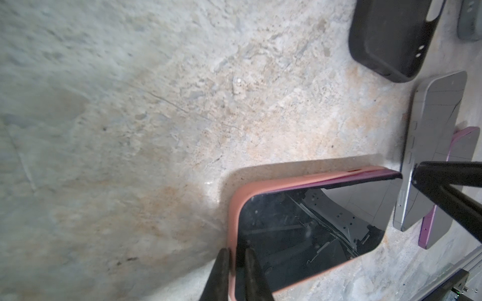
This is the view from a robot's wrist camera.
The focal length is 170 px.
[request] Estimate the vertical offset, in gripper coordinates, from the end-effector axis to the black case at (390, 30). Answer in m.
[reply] Up 0.110 meters.
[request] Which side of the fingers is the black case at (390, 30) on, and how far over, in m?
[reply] Right 0.109 meters.
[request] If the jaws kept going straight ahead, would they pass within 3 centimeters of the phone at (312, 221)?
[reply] No.
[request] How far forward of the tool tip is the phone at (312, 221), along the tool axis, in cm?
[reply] 1.9 centimeters.
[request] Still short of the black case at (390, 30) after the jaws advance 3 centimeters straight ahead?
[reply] Yes.
